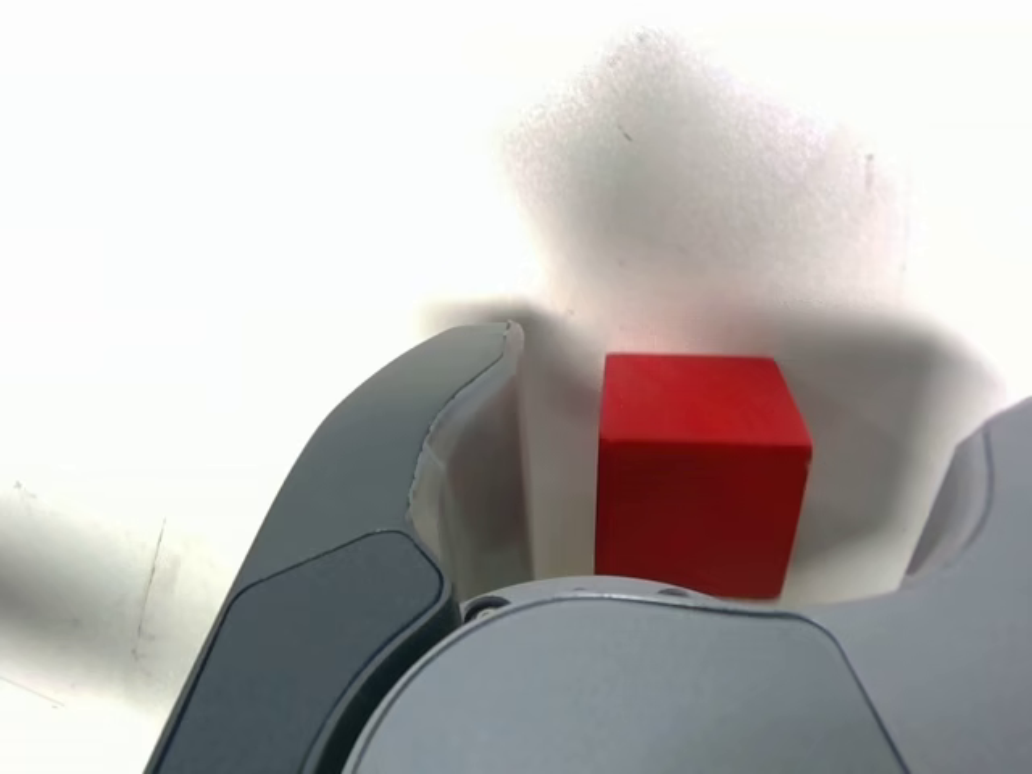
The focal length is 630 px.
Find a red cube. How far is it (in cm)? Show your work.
Location: (703, 439)
Opposite edges: (599, 472), (805, 480)
Size in pixels = √((805 - 599)² + (480 - 472)²) = 206 px
Physical size ≈ 4.0 cm
Distance from the camera = focal length · physical size / size in pixels = 630 · 4.0 / 206 = 12.2 cm
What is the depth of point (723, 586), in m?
0.13
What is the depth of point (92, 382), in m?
0.19
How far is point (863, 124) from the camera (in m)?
0.12
